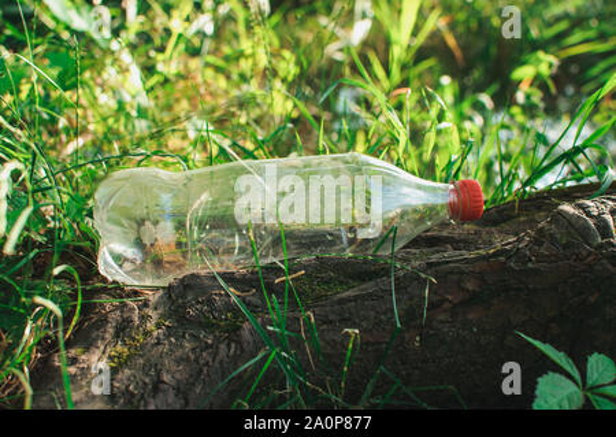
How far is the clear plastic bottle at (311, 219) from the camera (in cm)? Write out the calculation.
Edge pixels: (96, 229), (482, 202)
Physical span ≈ 31.2 cm
Apparent span = sqrt((482 - 96)^2 + (229 - 202)^2) = 387 px
Focal length ≈ 1190 px
Distance = focal length * physical span / apparent span = 1190 * 31.2 / 387 = 95.9 cm
